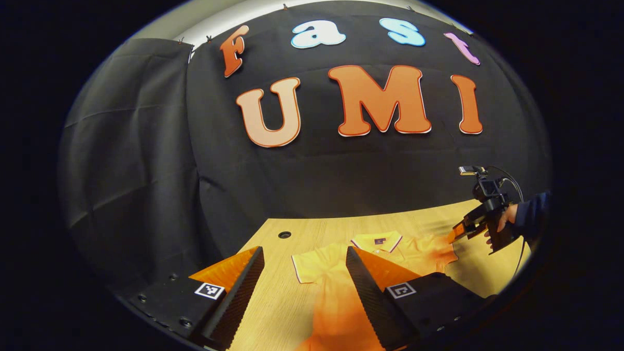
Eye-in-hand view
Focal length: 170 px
From the lens, point [187, 253] is about 0.485 meters away.
Looking through the camera, point [249, 116] is about 0.551 meters away.
In camera coordinates, point [387, 281] has a depth of 0.078 meters.
